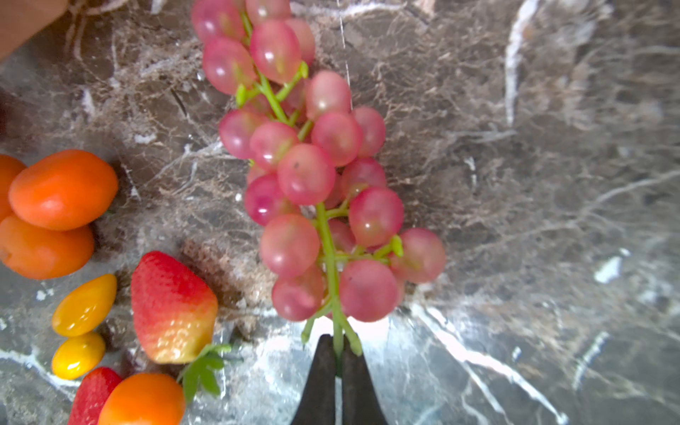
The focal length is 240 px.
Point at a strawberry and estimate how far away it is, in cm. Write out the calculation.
Location: (173, 298)
Opposite edges: (132, 307), (217, 307)
Span in pixels = 217 - 132 = 85 px
True span: about 4.2 cm
Depth = focal length * true span / span in pixels = 240 * 4.2 / 85 = 11.9 cm
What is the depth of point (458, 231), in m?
0.11
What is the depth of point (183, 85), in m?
0.13
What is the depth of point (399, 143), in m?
0.11
